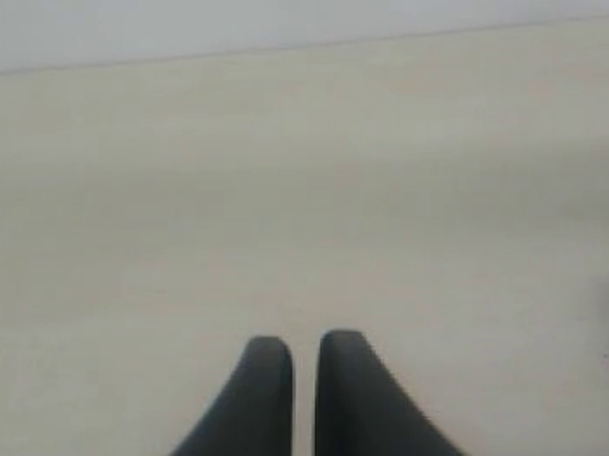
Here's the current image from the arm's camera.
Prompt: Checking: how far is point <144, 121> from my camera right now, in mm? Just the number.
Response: 592

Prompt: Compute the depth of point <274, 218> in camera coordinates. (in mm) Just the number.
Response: 480

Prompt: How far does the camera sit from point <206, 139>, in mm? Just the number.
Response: 563

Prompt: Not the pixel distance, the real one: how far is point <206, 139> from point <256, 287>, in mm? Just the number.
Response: 166

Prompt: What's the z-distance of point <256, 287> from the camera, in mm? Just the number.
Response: 429

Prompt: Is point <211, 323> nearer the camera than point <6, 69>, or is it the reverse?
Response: point <211, 323>

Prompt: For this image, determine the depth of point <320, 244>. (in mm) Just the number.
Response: 455

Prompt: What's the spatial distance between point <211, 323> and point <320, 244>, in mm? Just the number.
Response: 79

